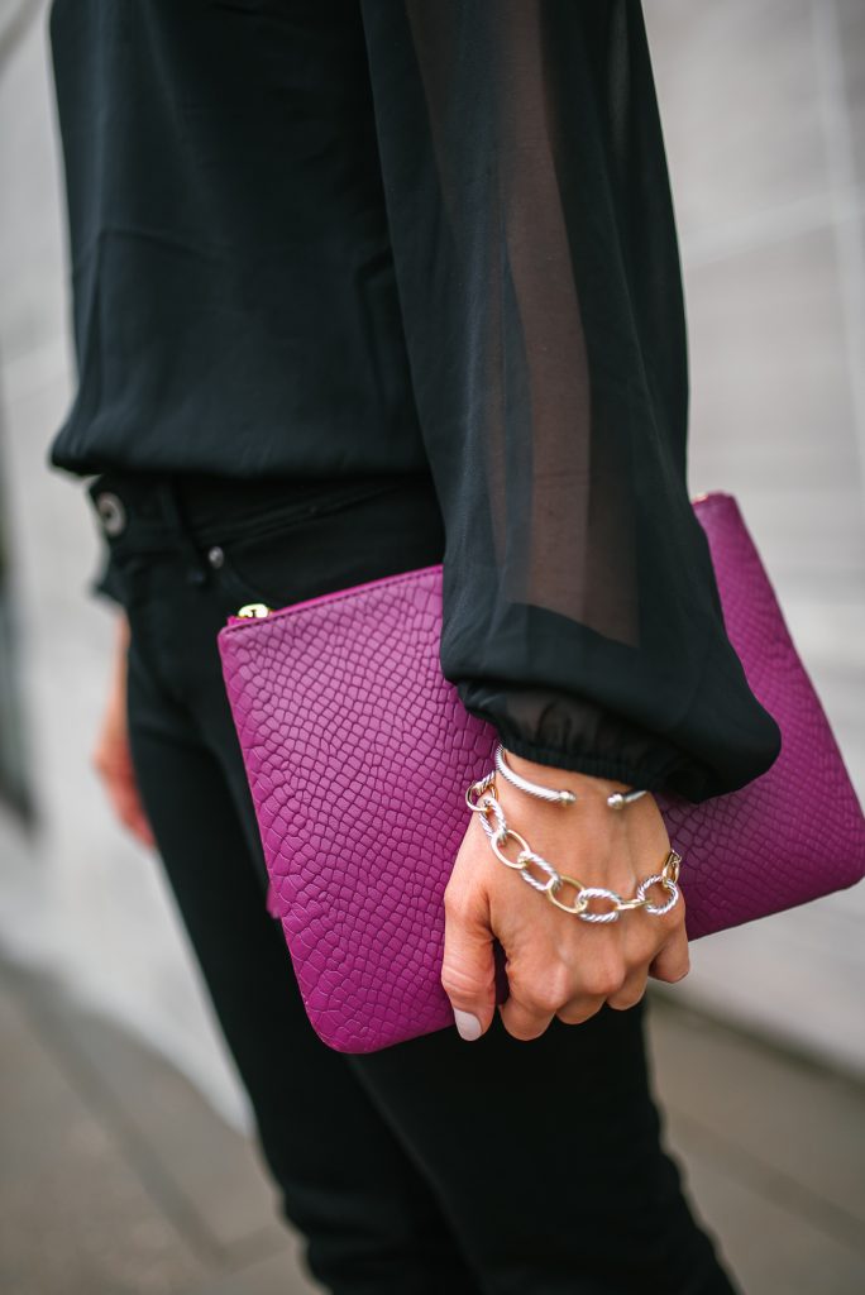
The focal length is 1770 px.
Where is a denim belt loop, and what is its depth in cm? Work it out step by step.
Pixel: (182, 531)
Edges: (165, 478), (201, 583)
Apparent size = sqrt((201 - 165)^2 + (583 - 478)^2) = 111 px
Physical size: about 5.0 cm
Depth = focal length * physical size / apparent size = 1770 * 5.0 / 111 = 79.7 cm
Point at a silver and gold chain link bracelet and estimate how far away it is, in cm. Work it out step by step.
Pixel: (562, 880)
Edges: (467, 803), (660, 914)
Apparent size = sqrt((660 - 467)^2 + (914 - 803)^2) = 223 px
Physical size: about 8.5 cm
Depth = focal length * physical size / apparent size = 1770 * 8.5 / 223 = 67.5 cm
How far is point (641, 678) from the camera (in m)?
0.655
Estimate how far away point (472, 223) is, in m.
0.690
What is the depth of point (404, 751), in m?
0.717
